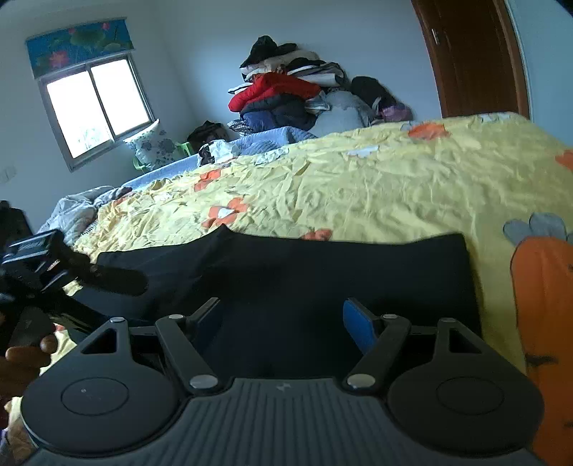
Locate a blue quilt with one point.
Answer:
(250, 143)

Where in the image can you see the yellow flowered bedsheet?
(358, 186)

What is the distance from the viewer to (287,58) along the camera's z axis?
180.8cm

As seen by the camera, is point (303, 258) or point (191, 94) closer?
point (303, 258)

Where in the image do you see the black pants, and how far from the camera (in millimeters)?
(322, 272), 224 millimeters

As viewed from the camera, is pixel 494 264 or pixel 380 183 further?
pixel 380 183

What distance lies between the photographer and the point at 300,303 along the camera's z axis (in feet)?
0.685

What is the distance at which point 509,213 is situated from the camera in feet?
0.645

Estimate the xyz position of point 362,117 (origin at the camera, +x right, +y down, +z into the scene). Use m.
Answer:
(0.559, -0.911, 1.752)

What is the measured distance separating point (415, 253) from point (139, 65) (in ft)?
10.770

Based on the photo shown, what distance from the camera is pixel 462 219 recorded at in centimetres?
22.1

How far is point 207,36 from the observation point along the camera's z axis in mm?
2147

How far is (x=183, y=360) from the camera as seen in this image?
0.065m

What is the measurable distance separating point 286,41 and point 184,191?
2.165m

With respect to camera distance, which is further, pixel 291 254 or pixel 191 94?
pixel 191 94

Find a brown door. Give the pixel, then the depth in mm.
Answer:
(472,57), 1382 mm

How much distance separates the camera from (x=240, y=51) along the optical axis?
2171 millimetres

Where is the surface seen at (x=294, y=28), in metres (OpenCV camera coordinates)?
(0.078, -1.954, 1.876)

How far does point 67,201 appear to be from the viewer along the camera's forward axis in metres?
1.105

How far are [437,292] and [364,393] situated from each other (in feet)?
0.459

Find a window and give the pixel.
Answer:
[96, 107]

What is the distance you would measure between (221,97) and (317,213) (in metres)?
2.823
